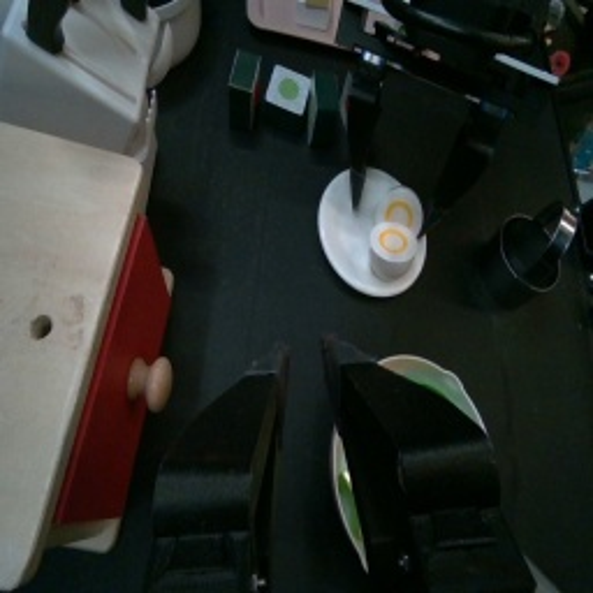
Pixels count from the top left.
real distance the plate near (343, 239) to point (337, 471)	140 mm
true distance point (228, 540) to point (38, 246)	137 mm
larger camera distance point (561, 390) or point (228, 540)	Point (561, 390)
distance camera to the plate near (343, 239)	302 mm
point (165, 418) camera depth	247 mm
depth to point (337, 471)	226 mm
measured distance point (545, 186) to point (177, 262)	355 mm
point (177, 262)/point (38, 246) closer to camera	Point (38, 246)
